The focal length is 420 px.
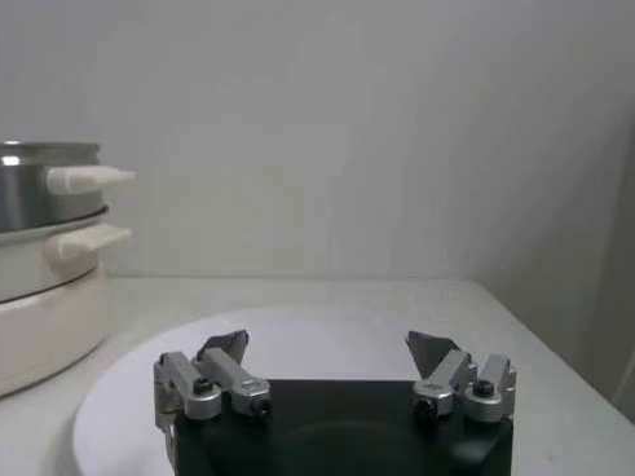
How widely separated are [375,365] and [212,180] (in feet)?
1.362

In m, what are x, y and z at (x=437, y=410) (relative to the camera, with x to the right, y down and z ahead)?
(0.041, 0.059, 0.145)

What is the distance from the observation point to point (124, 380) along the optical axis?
35.6 cm

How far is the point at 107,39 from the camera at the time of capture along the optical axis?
65.4 cm

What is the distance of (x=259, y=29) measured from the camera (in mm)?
638

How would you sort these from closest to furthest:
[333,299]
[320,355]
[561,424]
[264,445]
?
1. [264,445]
2. [561,424]
3. [320,355]
4. [333,299]

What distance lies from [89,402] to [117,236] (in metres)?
0.173

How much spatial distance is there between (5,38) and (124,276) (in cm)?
42.3

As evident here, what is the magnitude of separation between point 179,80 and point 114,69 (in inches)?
4.20

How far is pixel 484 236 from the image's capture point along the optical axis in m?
0.690

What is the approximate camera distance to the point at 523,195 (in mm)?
673

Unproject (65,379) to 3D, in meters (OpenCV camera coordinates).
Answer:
(-0.246, 0.138, 0.403)

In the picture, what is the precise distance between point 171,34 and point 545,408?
2.252 feet

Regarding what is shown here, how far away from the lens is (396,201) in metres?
0.683

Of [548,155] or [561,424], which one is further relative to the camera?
[548,155]

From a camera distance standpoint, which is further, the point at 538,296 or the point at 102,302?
the point at 538,296

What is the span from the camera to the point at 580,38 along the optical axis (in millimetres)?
620

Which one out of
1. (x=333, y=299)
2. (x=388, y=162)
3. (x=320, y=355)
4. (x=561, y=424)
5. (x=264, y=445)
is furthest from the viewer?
(x=388, y=162)

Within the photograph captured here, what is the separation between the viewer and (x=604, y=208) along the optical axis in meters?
0.674

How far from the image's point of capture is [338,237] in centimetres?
70.0

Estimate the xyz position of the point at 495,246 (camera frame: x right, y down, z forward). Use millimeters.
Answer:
(289, 14, 693)

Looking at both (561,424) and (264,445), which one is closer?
(264,445)

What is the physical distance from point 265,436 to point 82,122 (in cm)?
71.0
